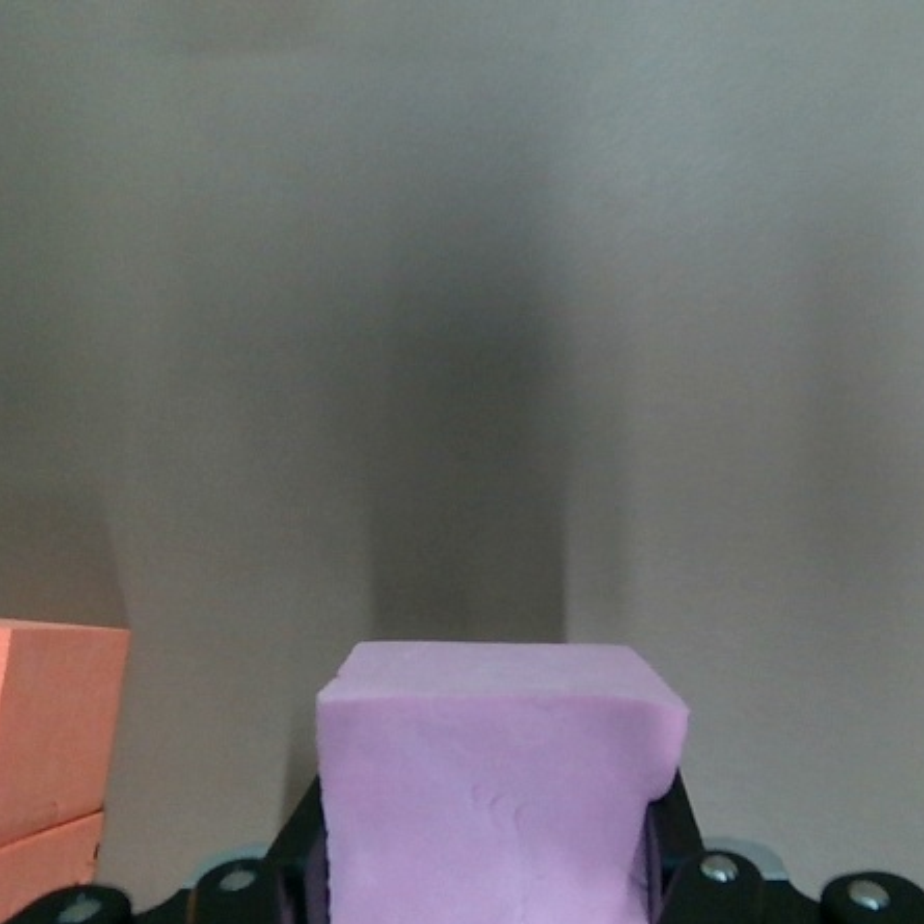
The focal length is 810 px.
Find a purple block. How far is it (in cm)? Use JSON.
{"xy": [495, 769], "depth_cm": 13.1}
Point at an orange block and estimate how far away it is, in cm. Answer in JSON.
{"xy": [1, 707], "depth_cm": 21.2}
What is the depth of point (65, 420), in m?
0.290
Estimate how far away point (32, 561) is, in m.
0.281
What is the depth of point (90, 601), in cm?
27.9
